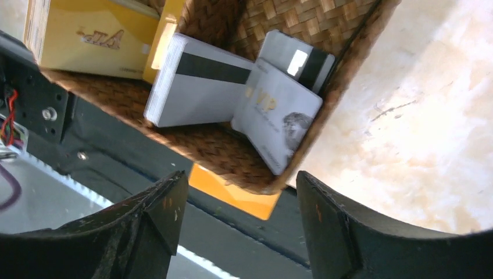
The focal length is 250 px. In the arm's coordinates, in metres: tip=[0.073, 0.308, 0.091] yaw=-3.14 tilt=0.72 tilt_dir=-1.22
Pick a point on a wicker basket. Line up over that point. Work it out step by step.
Wicker basket: pixel (338, 24)
Where the gripper would land: (250, 164)
Offset right in the image ≈ 0.052 m
Offset up in the image ≈ 0.099 m
Image right, in the arm's axes = (cos(yaw), sin(yaw)) = (cos(-3.14), sin(-3.14)) = (-1.000, -0.002)
Image up, in the arm's axes = (-sin(yaw), cos(yaw)) = (0.002, -1.000)
Move = offset right × image right + offset up × image up = 0.052 × (-1.000, -0.002) + 0.099 × (0.002, -1.000) = (-0.052, -0.099) m
Target = tip + move = (0.073, 0.308) + (-0.052, -0.099) = (0.021, 0.209) m
Length of the move = √((-0.052)² + (-0.099)²) = 0.112 m
Already lined up (within 0.02 m)? 0.112 ≥ 0.02, so no
